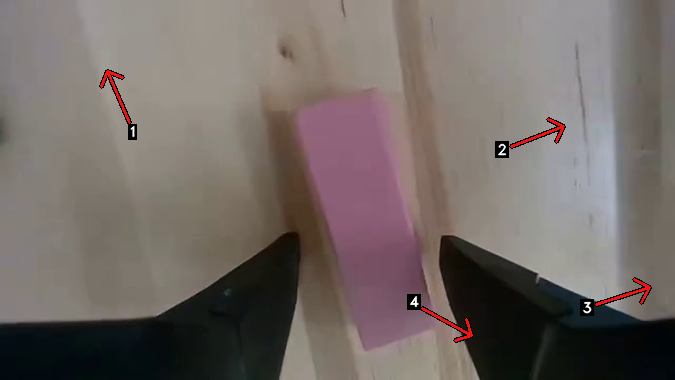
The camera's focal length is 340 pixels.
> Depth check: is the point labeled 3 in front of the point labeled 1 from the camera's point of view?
No.
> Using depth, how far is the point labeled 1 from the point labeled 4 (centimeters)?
Around 11.7 centimetres.
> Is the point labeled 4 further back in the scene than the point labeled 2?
No.
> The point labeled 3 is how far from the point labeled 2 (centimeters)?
My estimate is 7.1 centimetres.
